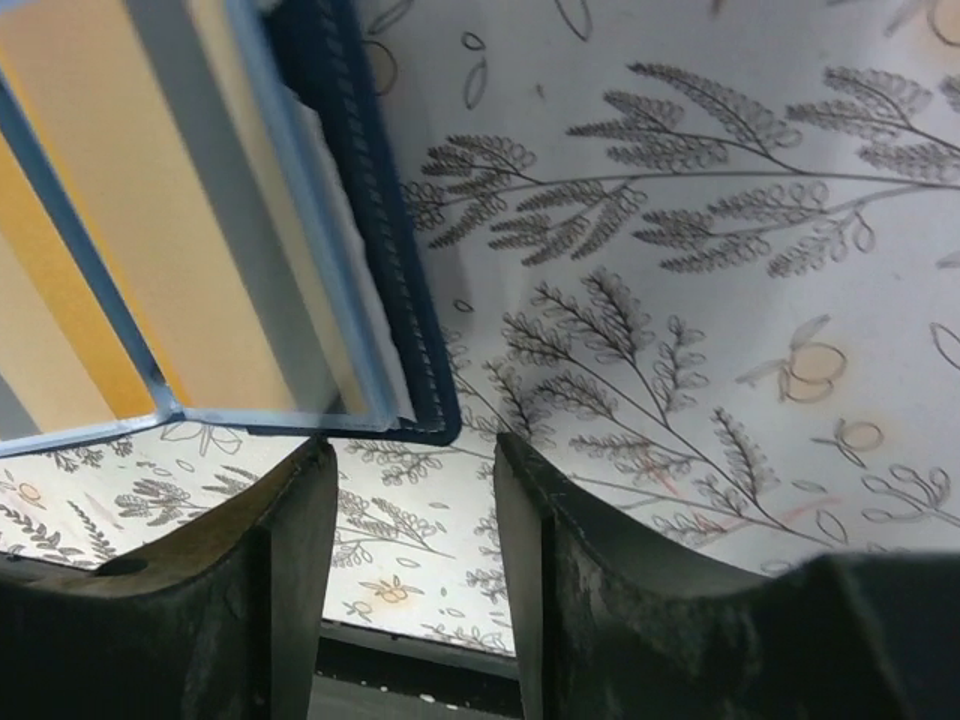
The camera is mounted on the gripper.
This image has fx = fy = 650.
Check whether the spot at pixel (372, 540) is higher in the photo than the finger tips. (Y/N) N
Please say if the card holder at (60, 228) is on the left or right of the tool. left
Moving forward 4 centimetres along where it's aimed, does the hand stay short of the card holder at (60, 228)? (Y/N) N
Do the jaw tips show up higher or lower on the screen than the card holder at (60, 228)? lower
